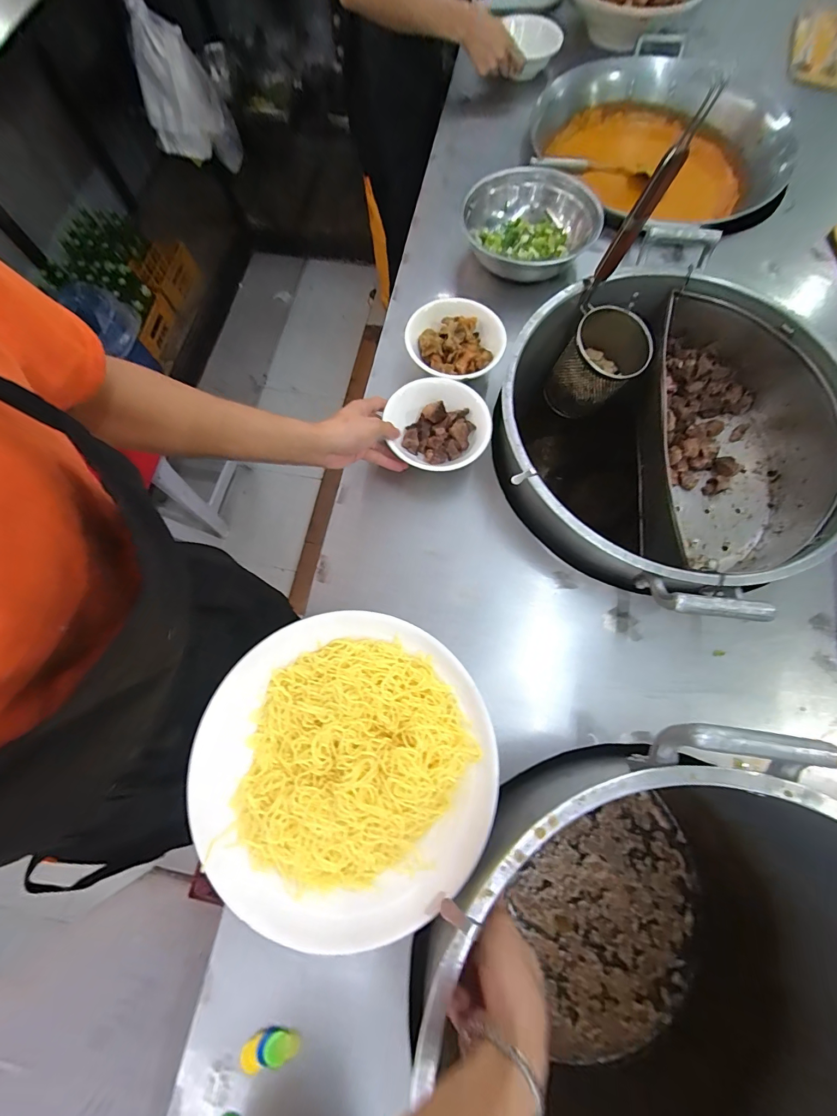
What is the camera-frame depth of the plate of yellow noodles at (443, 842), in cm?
40.0
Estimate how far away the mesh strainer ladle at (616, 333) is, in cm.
56.9
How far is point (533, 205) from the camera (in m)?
0.646
